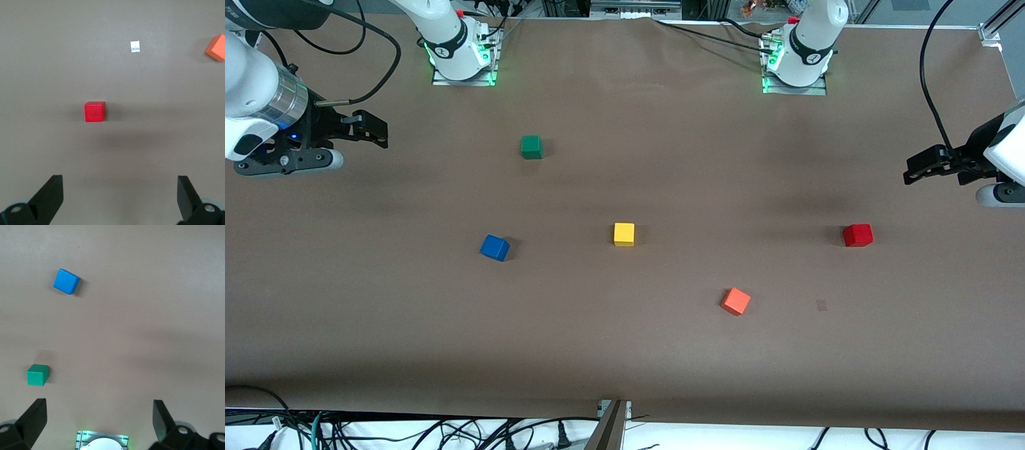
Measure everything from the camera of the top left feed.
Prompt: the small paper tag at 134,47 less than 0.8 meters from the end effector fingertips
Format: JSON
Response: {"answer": true}

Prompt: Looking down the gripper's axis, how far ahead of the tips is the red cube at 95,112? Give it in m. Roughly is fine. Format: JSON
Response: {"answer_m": 0.36}

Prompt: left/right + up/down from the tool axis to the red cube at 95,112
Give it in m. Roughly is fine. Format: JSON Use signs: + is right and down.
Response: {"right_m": -0.09, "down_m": -0.01}

